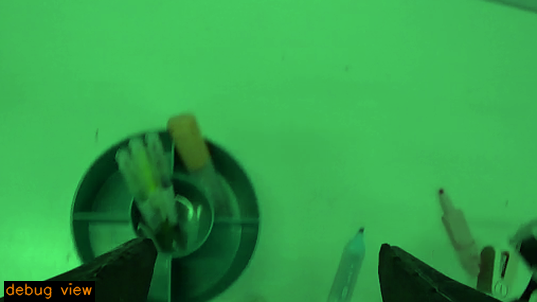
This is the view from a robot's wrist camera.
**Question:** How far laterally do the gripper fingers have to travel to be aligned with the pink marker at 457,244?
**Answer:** right: 222 millimetres

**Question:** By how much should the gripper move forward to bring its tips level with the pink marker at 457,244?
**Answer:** about 207 millimetres

